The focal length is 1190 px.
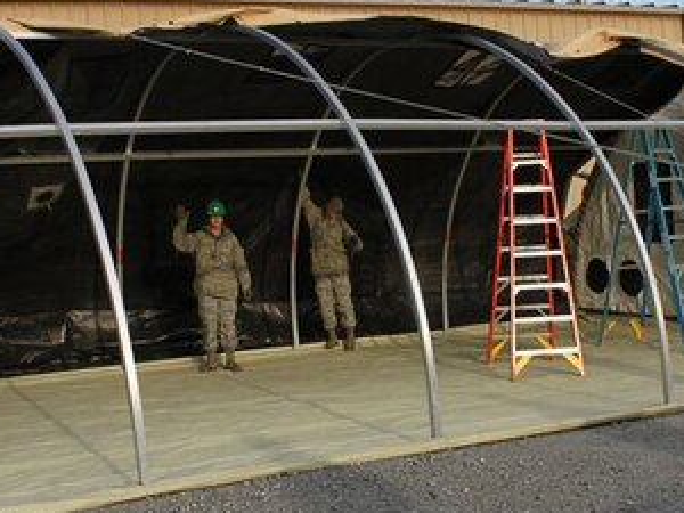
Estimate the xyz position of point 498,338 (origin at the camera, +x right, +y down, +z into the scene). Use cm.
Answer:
(170, 89, 1288)

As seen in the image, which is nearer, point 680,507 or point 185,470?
point 680,507

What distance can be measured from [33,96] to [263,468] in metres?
4.58

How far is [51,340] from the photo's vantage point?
11.8 m

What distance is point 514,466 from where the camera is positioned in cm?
701

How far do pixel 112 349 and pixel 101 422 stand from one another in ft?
9.86

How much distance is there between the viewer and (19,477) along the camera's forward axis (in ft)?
24.2

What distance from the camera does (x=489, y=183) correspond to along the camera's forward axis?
44.6 ft

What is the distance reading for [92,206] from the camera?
6.98 meters

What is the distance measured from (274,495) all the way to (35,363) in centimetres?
572

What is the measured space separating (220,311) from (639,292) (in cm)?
492

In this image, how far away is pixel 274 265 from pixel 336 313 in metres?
0.84

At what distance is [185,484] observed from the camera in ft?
22.6

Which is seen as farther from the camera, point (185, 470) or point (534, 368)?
point (534, 368)

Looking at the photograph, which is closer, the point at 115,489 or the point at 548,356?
the point at 115,489

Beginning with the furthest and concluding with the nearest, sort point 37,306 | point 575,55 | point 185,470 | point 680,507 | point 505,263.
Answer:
point 505,263 > point 37,306 > point 575,55 > point 185,470 > point 680,507

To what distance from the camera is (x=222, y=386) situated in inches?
421

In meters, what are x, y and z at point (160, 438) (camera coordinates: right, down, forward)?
(-1.25, 1.26, 8.31)

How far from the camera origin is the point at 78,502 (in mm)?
6637

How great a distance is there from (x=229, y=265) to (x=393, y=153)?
2.53 meters

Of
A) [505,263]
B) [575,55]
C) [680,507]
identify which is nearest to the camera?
[680,507]

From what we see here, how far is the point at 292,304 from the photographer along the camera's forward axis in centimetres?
1289

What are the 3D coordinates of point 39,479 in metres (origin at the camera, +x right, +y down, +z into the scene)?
(-1.81, 1.34, 7.28)
